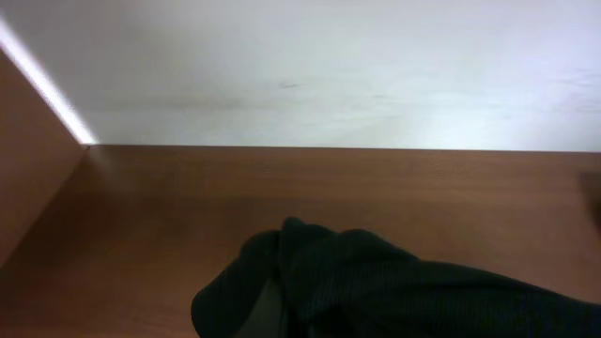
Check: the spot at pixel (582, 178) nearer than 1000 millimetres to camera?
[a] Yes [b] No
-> [a]
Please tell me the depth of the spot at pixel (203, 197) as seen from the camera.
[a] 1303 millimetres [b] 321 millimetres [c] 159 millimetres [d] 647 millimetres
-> [d]
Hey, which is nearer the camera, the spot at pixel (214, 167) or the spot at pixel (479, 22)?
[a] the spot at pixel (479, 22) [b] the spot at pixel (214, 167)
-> [a]
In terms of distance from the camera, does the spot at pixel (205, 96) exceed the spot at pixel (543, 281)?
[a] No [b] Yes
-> [b]
